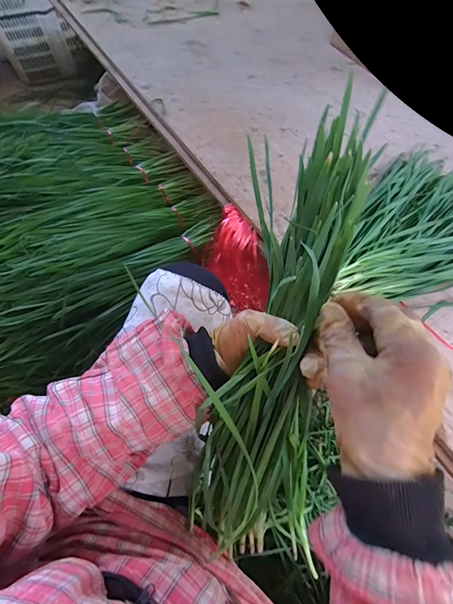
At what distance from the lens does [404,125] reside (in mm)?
654

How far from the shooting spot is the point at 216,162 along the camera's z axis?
59.6 centimetres

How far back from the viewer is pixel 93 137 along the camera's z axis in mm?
843

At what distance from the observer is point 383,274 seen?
0.433 metres

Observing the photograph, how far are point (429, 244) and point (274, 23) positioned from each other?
0.755 meters

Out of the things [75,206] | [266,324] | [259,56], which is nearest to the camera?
[266,324]

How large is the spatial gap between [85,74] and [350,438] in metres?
1.666

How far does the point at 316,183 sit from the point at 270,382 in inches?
6.74

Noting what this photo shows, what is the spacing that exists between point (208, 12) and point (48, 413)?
3.510ft

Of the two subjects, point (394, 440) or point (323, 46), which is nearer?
point (394, 440)

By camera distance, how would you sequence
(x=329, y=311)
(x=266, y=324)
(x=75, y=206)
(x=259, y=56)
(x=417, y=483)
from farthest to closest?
(x=259, y=56)
(x=75, y=206)
(x=266, y=324)
(x=329, y=311)
(x=417, y=483)

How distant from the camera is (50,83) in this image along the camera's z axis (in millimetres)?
1347

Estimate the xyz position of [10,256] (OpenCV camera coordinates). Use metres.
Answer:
(-0.411, -0.086, 0.607)

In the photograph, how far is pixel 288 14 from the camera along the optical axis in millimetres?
860

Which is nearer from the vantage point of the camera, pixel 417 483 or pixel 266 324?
pixel 417 483

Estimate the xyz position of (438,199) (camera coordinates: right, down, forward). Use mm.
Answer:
(356, -171, 535)

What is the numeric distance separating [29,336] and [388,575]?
1.983ft

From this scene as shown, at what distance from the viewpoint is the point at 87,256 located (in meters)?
0.616

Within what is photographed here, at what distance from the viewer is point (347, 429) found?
0.633 feet

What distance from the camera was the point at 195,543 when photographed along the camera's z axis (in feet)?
1.091

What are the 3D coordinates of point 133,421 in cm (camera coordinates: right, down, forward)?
(-8.5, 11.0, 29.3)

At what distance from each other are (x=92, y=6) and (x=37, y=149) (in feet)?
1.587

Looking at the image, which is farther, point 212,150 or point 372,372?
point 212,150
